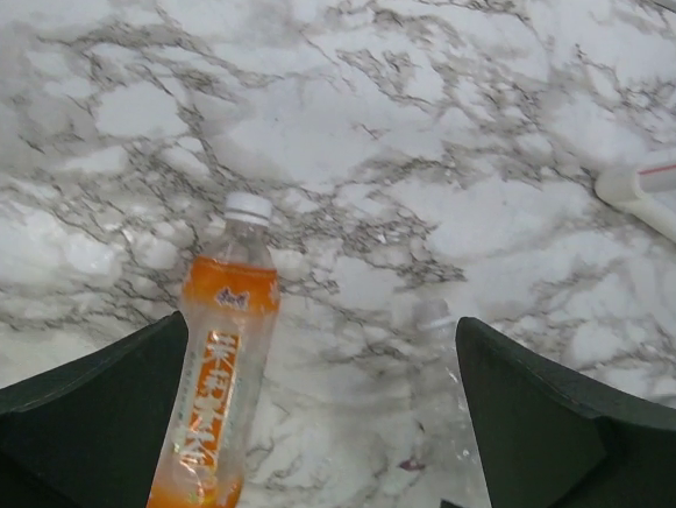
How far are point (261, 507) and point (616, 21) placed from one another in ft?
1.884

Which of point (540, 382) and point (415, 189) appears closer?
point (540, 382)

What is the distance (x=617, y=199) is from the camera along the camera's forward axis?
1.459ft

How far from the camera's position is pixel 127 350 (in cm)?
11.2

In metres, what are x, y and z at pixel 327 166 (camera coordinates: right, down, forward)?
(-0.008, -0.070, 0.365)

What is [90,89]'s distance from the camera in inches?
12.13

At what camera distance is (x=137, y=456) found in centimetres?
11.4

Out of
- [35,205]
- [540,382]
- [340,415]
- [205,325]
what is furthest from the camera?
[340,415]

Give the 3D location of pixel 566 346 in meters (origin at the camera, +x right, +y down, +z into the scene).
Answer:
(0.230, 0.093, 0.452)

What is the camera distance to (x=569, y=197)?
1.486 ft

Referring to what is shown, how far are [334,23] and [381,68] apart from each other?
1.99 inches

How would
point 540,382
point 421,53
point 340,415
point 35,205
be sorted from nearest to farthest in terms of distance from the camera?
point 540,382 → point 35,205 → point 340,415 → point 421,53

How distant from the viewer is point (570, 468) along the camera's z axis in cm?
7.5

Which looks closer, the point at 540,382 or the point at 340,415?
the point at 540,382

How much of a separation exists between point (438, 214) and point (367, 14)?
0.576 ft

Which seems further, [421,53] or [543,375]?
[421,53]

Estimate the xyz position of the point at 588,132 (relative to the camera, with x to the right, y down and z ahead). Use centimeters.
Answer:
(25.4, -12.3, 46.1)

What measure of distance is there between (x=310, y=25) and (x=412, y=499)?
405mm

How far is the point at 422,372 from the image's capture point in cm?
39.6

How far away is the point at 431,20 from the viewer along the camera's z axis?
0.398 metres

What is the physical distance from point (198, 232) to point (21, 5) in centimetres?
17.9

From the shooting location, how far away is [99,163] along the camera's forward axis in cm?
31.0

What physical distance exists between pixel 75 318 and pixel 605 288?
48.6cm
